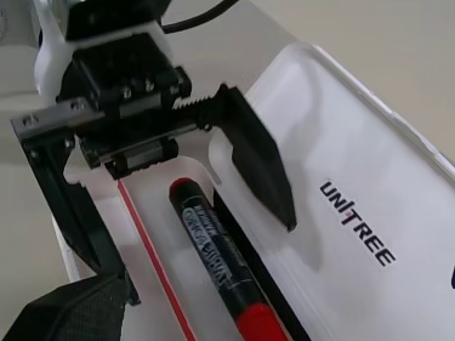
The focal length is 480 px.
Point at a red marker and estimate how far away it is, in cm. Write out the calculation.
Position in the image: (256, 323)
Edge pixels: (216, 288), (249, 270)
Apparent span = √((249 - 216)² + (288 - 270)²) = 38 px
Physical span ≈ 1.8 cm
Distance = focal length · physical span / apparent span = 480 · 1.8 / 38 = 22.7 cm
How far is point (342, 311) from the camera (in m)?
0.210
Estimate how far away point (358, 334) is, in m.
0.203
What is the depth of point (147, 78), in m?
0.184
